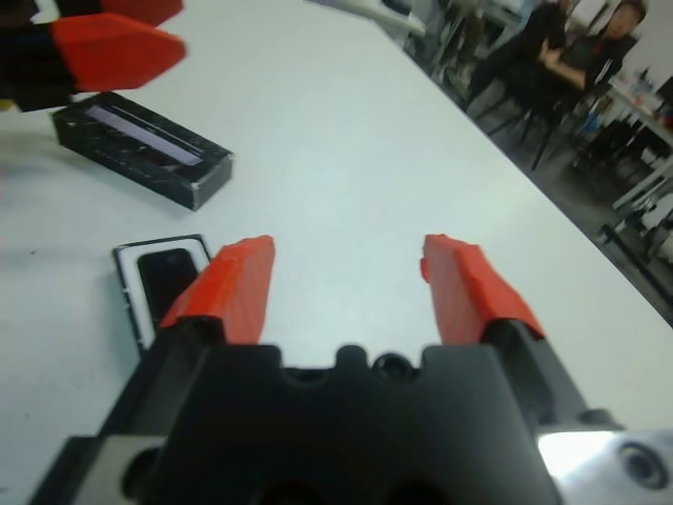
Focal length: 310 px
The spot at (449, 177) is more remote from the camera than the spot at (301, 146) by 3.9 inches.
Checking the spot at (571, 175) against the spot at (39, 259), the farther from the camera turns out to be the spot at (571, 175).
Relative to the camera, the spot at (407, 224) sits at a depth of 13.2 inches.
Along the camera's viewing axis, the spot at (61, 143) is 8.8 inches out.
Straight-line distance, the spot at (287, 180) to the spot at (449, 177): 9.8 inches.
